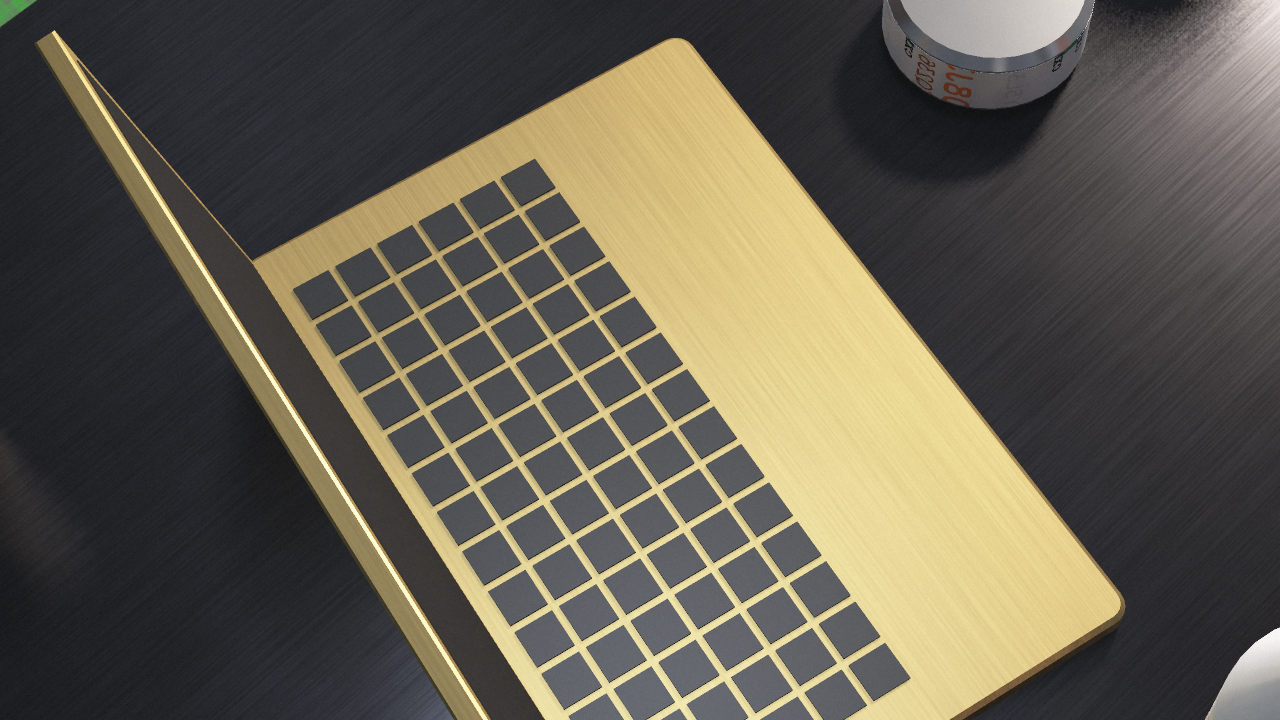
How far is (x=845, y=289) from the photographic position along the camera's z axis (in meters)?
0.95

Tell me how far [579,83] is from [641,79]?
0.03 m

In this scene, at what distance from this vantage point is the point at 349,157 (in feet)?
3.28

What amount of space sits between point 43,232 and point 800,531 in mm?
334

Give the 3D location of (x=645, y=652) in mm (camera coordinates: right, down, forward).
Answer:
(2, 106, 881)

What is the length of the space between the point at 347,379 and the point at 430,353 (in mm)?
33

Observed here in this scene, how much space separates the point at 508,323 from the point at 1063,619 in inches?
9.45

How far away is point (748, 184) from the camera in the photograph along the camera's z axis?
973 millimetres

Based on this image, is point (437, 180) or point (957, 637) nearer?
point (957, 637)

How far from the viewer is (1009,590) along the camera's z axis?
0.89 m

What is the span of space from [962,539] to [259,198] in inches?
12.52

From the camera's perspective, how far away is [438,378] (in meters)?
0.94

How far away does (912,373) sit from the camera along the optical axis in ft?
3.06

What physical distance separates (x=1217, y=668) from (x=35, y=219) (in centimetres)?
49.7

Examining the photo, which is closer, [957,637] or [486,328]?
[957,637]

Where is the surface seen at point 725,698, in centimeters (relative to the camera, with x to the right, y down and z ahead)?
(3.1, 12.1, 87.1)

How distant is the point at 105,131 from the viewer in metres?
0.78

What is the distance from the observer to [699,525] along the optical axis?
90.3 centimetres

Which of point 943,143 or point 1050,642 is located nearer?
point 1050,642

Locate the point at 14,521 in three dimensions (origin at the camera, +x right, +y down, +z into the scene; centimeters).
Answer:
(-23.8, 6.2, 92.7)

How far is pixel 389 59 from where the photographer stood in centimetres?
102.1
